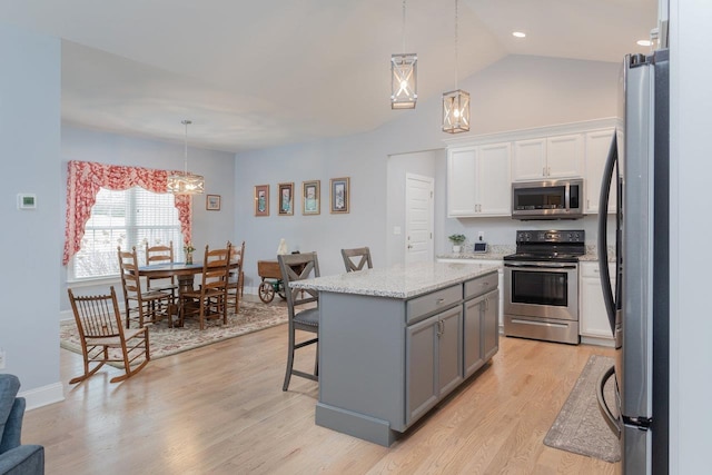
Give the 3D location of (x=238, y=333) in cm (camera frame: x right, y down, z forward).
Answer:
(-139, 113, 497)

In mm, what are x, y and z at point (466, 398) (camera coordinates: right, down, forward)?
(820, 1195, 3109)

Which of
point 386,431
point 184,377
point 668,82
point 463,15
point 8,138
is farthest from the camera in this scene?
point 463,15

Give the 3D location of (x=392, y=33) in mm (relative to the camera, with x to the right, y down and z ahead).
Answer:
(381, -2146, 4426)

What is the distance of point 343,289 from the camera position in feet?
8.30

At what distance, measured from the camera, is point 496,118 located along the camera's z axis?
17.7ft

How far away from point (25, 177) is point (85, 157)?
11.6 feet

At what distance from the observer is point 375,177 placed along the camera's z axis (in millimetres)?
6543

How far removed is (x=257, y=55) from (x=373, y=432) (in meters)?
3.58

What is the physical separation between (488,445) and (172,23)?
12.6 ft

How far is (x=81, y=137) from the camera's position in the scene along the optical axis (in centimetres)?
600

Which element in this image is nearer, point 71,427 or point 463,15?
point 71,427

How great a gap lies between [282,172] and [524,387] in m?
5.68

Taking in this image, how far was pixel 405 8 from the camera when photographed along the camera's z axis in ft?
13.3

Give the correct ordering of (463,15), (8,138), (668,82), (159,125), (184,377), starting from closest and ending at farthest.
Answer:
(668,82), (8,138), (184,377), (463,15), (159,125)

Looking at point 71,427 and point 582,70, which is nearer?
point 71,427

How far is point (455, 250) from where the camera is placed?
5660mm

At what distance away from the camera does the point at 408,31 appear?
4.43 meters

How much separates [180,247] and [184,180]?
1913 mm

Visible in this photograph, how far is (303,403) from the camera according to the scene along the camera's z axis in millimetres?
3041

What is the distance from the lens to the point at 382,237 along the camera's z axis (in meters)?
6.50

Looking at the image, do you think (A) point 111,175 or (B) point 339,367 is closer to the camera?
(B) point 339,367

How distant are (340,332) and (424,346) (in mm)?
517
